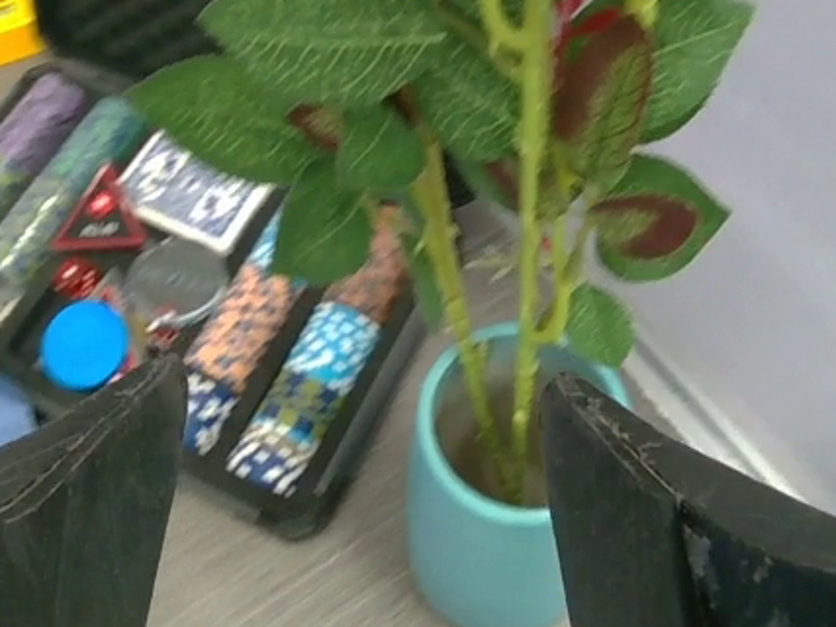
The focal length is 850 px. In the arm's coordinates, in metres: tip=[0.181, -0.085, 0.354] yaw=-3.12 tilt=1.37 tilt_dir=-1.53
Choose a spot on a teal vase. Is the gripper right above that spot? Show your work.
Teal vase: pixel (482, 539)
Spot straight below the gripper: (437, 614)
Gap right in the image ≈ 0.022 m
Gap up in the image ≈ 0.004 m
Image right, in the arm's axes = (cos(yaw), sin(yaw)) = (cos(-3.12), sin(-3.12)) = (-1.000, -0.022)
Image up, in the arm's axes = (-sin(yaw), cos(yaw)) = (0.022, -1.000)
Move = gap right · image right + gap up · image up = 0.022 · (-1.000, -0.022) + 0.004 · (0.022, -1.000) = (-0.022, -0.004) m
Target = tip + move = (0.181, -0.085) + (-0.022, -0.004) = (0.159, -0.089) m
Distance to move = √((-0.022)² + (-0.004)²) = 0.022 m
Lined up (within 0.02 m)? 0.022 ≥ 0.02, so no
